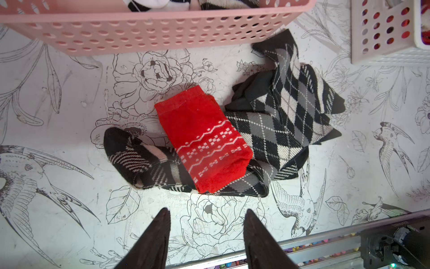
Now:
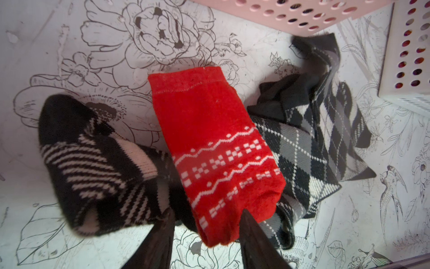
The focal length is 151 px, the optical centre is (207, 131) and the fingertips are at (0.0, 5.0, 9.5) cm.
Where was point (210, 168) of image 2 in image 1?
[198, 151]
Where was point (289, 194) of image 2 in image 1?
[262, 160]
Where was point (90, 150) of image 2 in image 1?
[132, 153]
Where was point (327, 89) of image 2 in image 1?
[284, 77]
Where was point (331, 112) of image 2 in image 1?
[294, 93]
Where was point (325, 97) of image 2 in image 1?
[285, 83]
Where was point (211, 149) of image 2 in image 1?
[199, 140]
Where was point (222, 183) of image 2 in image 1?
[206, 158]
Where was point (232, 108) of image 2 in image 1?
[208, 111]
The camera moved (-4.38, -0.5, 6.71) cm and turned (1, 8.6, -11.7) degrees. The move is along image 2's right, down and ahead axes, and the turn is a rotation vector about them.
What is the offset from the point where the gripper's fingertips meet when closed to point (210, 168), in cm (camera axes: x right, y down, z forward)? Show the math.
Same point in image 1: (198, 151)
Lens distortion: small
Without the rotation = (198, 151) rotated by (-1, -8.6, 11.7) degrees = (171, 150)
Parallax in x = 171 − 210 = -39 px
Pixels from centre = 171 − 207 = -36 px
Depth = (focal length × move right − pixels from centre × move ahead) / parallax = (151 × (-4.38) − (-36) × 6.71) / (-39) = (-661.38 − (-241.56)) / (-39) = -419.82 / (-39) = 10.8 cm
Right of the camera ≈ 0.2 cm
Down from the camera ≈ 2.4 cm
Offset = (right, down, depth) − fingertips = (0.2, 2.4, 10.8) − (0.0, 5.0, 9.5) = (0.2, -2.6, 1.3) cm
Would the fingertips close on that exact spot? no
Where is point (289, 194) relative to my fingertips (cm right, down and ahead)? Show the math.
Same point in image 1: (262, 160)
Lens distortion: small
Without the rotation = (262, 160) rotated by (-1, -8.6, 11.7) degrees = (231, 170)
Parallax in x = 231 − 289 = -58 px
Pixels from centre = 231 − 207 = 24 px
Depth = (focal length × move right − pixels from centre × move ahead) / parallax = (151 × (-4.38) − 24 × 6.71) / (-58) = (-661.38 − 161.04) / (-58) = -822.42 / (-58) = 14.2 cm
Right of the camera ≈ 7.7 cm
Down from the camera ≈ 5.5 cm
Offset = (right, down, depth) − fingertips = (7.7, 5.5, 14.2) − (0.0, 5.0, 9.5) = (7.7, 0.5, 4.7) cm
Would the fingertips close on that exact spot? no
